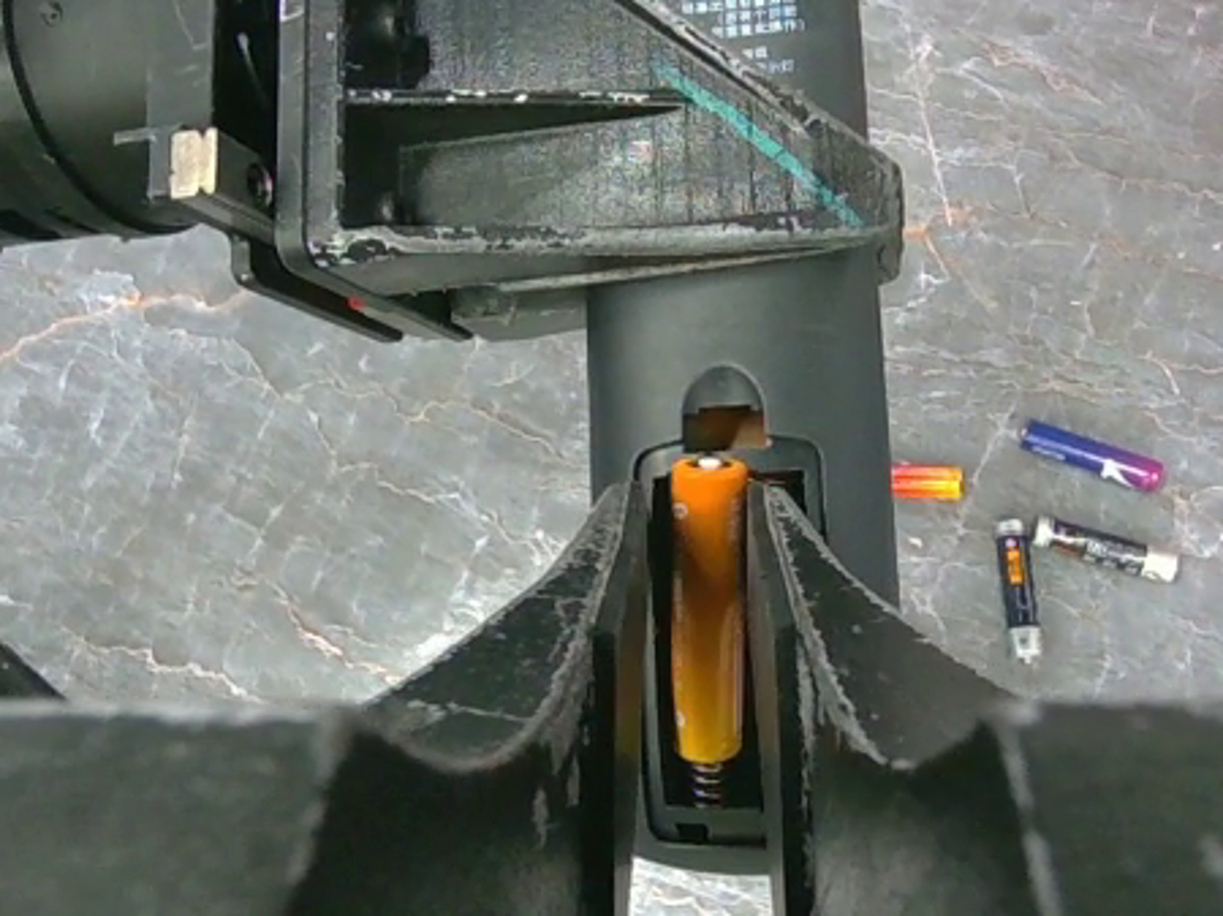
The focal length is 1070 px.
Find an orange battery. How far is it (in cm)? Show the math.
Pixel: (705, 479)
Opposite edges: (709, 455), (709, 776)
Apparent span = 776 − 455 = 321 px
Actual span ≈ 4.6 cm
Distance = focal length × actual span ÷ apparent span = 1070 × 4.6 ÷ 321 = 15.3 cm
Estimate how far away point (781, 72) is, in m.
0.163
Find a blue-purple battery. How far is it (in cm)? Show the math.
Pixel: (1123, 466)
Opposite edges: (1024, 434), (1160, 479)
Apparent span = √((1160 − 1024)² + (479 − 434)²) = 143 px
Actual span ≈ 4.3 cm
Distance = focal length × actual span ÷ apparent span = 1070 × 4.3 ÷ 143 = 32.2 cm
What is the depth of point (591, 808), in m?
0.081
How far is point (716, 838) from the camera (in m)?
0.149
